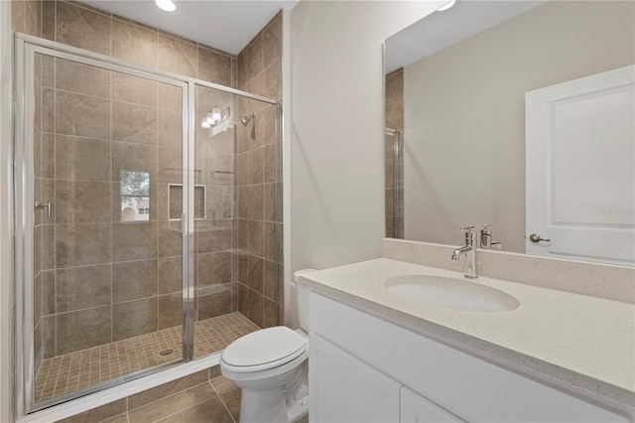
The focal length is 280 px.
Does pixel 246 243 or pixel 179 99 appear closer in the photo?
pixel 179 99

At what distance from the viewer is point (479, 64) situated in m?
1.12

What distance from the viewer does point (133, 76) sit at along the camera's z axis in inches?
70.9

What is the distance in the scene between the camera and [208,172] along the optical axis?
6.84 ft

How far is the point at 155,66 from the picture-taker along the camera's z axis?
234 cm

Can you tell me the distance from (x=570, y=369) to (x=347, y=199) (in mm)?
1229

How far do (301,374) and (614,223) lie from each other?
4.87 ft

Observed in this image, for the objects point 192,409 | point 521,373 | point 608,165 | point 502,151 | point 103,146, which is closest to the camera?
point 521,373

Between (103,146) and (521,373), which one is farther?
(103,146)

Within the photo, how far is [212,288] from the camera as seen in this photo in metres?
2.23

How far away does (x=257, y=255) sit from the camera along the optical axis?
235 centimetres

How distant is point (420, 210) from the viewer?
4.34ft

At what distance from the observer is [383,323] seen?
0.79 meters

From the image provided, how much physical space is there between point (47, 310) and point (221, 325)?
42.6 inches

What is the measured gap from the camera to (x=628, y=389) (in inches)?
16.3

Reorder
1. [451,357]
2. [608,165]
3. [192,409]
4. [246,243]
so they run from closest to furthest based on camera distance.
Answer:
[451,357], [608,165], [192,409], [246,243]

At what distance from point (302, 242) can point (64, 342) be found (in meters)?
1.64

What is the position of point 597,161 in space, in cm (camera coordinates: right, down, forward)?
(82, -15, 82)

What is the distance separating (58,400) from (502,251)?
7.41ft

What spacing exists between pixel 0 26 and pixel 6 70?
7.4 inches

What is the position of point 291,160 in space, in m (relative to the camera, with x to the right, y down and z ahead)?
(-0.20, -0.39, 2.14)

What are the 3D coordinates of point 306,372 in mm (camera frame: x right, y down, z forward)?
(-65, 923, 1607)

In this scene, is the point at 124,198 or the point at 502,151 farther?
the point at 124,198
